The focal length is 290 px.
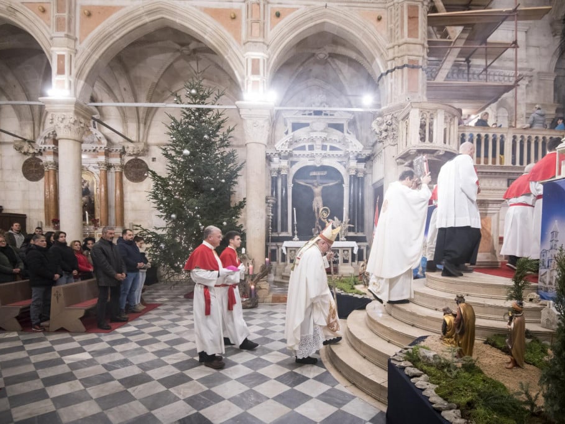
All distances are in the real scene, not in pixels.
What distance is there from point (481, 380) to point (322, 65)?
36.6ft

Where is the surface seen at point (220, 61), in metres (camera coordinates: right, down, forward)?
(-2.19, -5.35, 10.39)

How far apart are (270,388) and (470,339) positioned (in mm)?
2046

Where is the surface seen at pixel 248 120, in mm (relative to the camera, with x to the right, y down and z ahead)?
(-864, -2357, 7518)

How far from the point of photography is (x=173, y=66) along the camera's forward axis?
11.0 meters

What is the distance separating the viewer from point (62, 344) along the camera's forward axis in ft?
14.5

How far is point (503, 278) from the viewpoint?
3.83 meters

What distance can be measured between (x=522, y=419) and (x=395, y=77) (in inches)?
300

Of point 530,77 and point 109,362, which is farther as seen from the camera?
point 530,77

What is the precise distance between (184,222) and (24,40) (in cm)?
851

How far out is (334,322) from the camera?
152 inches

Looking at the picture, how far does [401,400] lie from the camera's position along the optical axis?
226 cm

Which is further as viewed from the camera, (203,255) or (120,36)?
(120,36)

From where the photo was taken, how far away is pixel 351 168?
35.8ft

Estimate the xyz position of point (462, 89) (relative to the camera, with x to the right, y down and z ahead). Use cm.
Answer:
(533, -362, 864)

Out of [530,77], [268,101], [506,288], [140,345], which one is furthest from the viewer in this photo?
[530,77]

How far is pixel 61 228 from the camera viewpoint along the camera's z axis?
7.35m

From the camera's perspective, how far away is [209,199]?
296 inches

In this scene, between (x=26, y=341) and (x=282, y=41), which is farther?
(x=282, y=41)

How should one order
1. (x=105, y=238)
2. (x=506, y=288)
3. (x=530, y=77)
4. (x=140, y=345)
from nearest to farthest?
(x=506, y=288) < (x=140, y=345) < (x=105, y=238) < (x=530, y=77)

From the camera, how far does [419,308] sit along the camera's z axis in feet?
12.0

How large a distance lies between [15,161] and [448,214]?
1467 cm

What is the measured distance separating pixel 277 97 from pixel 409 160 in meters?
6.32
